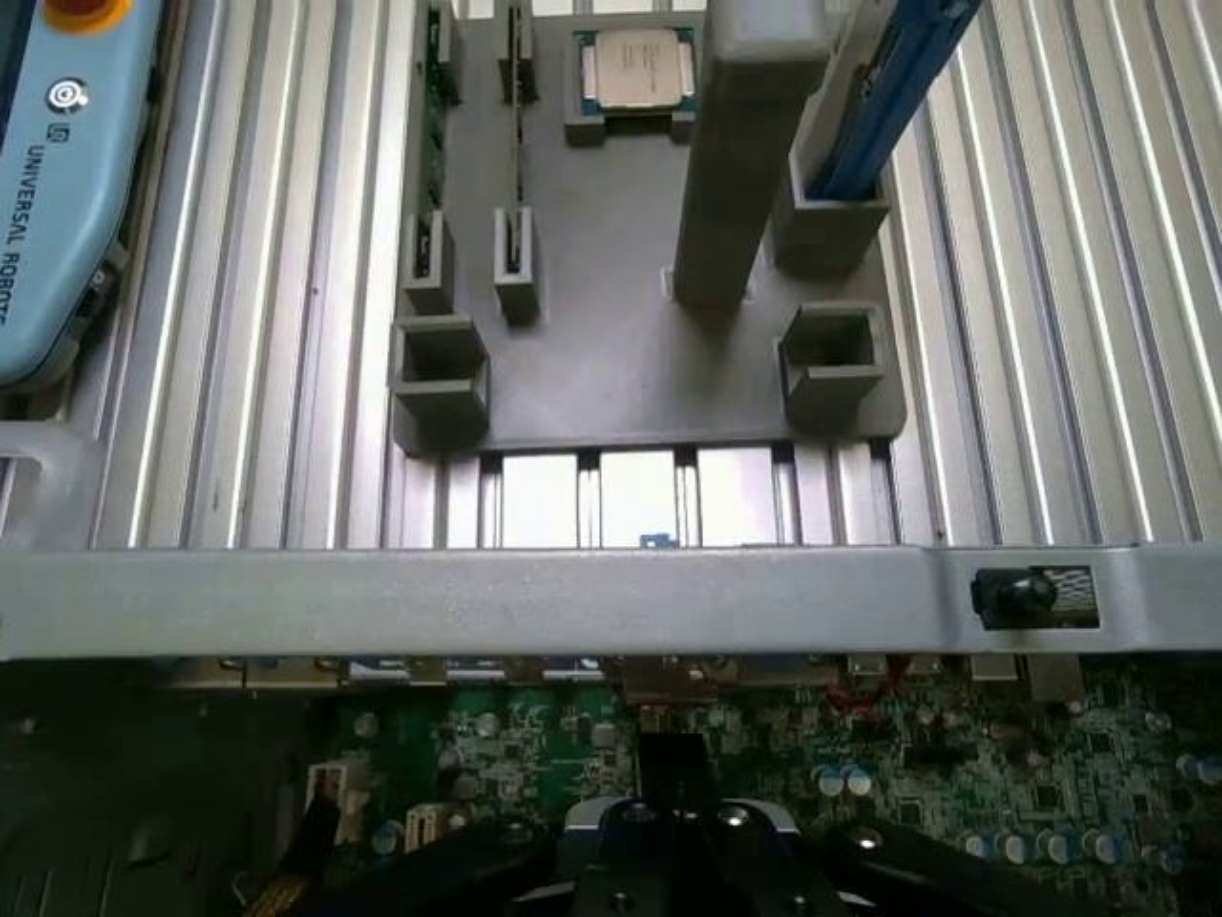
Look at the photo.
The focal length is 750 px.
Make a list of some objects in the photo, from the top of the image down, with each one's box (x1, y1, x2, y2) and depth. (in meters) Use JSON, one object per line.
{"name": "blue plastic part", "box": [0, 0, 162, 388], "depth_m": 0.306}
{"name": "blue plastic part", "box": [808, 0, 981, 203], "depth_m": 0.216}
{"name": "green circuit board", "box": [416, 6, 456, 275], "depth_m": 0.340}
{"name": "computer processor chip", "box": [584, 29, 691, 109], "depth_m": 0.338}
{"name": "green circuit board", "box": [328, 659, 1222, 915], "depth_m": 0.247}

